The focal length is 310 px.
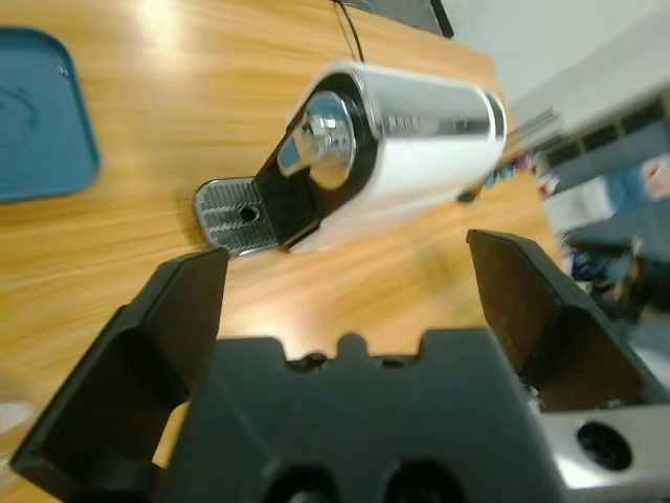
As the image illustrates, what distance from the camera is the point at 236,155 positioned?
37.6 cm

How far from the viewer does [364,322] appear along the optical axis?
43.8 cm

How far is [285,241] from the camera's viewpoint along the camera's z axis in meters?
0.344

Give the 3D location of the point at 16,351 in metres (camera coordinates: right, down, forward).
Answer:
(-0.251, 0.061, 0.232)

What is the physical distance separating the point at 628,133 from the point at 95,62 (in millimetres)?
2172

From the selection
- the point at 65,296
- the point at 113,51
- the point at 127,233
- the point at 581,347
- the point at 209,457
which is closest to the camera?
the point at 209,457

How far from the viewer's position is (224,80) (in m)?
0.389

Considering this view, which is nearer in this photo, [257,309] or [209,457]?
[209,457]

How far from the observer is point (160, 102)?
33.8cm

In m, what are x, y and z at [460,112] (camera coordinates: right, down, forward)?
(0.099, -0.134, 0.261)

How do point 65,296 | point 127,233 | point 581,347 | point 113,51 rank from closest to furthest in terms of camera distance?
point 581,347, point 65,296, point 127,233, point 113,51

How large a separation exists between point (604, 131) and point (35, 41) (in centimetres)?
220.9

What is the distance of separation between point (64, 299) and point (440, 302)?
49.5 centimetres

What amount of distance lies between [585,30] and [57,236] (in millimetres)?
2165

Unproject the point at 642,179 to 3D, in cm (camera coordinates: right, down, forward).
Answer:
(154.8, -47.5, 156.6)

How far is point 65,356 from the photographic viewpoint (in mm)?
249

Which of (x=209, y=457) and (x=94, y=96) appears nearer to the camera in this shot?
(x=209, y=457)

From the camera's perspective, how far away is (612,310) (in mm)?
394

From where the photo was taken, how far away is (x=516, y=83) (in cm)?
171.7

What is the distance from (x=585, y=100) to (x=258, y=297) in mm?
1985

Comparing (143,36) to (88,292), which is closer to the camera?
(88,292)

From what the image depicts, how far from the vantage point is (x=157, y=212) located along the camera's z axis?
1.028ft

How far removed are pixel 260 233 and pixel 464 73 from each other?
29.19 inches
